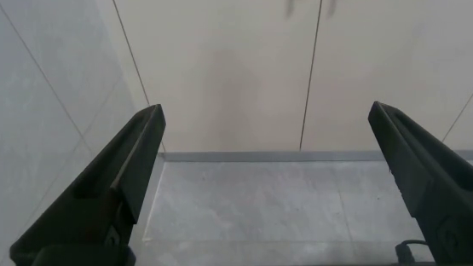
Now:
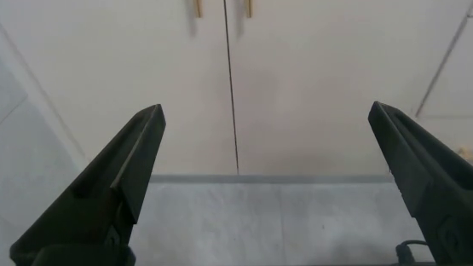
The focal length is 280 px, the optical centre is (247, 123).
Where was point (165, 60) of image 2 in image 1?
[260, 40]
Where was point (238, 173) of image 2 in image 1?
[299, 149]
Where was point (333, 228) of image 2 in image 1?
[385, 199]
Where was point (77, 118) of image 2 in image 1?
[163, 97]
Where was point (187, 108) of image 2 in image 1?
[268, 86]
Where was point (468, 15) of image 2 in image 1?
out of view
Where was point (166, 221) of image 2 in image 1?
[231, 196]
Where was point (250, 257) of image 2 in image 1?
[314, 225]
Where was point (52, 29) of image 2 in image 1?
[165, 11]
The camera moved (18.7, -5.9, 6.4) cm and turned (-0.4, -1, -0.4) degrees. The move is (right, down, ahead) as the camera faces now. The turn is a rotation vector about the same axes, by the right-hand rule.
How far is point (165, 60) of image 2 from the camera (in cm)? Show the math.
Same point in image 1: (260, 40)
Lens distortion: small
Corrected for the turn = (260, 40) rotated by (0.4, 1, 0.4) degrees = (266, 38)
Disparity in x = 266 - 165 = 101 px
Pixels from centre = 266 - 247 = 19 px
Depth = (focal length * move right - pixels from centre * move ahead) / disparity = (280 * 18.7 - 19 * 6.4) / 101 = (5236 - 121.6) / 101 = 5114.4 / 101 = 50.6 cm
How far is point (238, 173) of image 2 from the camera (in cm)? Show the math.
Same point in image 1: (299, 149)
Lens distortion: small
Corrected for the turn = (299, 149) rotated by (0.4, 1, 0.4) degrees = (304, 147)
Disparity in x = 304 - 238 = 66 px
Pixels from centre = 304 - 247 = 57 px
Depth = (focal length * move right - pixels from centre * move ahead) / disparity = (280 * 18.7 - 57 * 6.4) / 66 = (5236 - 364.8) / 66 = 4871.2 / 66 = 73.8 cm
